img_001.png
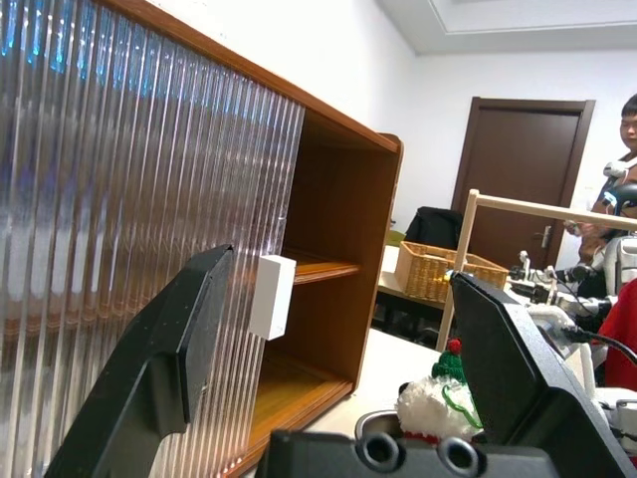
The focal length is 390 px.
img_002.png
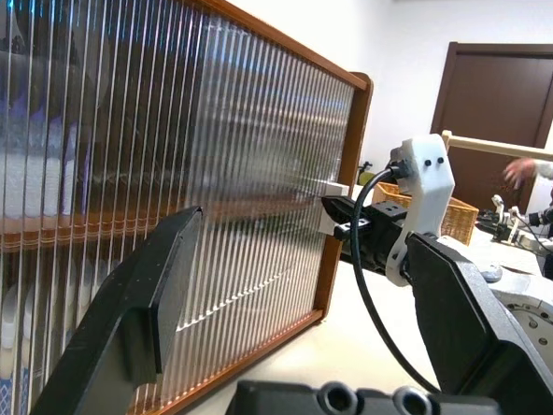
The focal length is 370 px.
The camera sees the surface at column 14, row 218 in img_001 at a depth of 0.163 m.
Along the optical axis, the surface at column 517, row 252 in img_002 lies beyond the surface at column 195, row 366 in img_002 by 0.924 m.
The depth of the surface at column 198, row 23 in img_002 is 0.234 m.
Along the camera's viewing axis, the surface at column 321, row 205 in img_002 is 0.415 m out.
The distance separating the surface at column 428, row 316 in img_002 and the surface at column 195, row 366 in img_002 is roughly 0.267 m.
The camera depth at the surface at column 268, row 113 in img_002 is 0.307 m.
